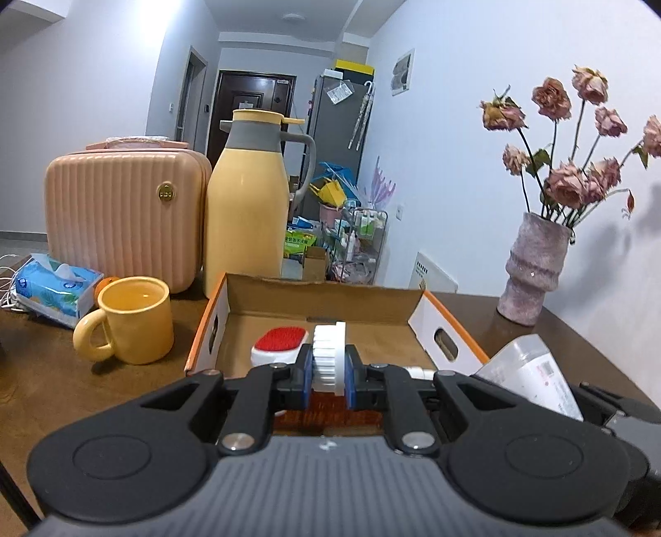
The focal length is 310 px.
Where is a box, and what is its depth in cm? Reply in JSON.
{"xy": [315, 263], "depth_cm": 221.0}
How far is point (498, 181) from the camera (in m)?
1.016
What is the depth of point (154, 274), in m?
0.444
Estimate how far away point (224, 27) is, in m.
3.069
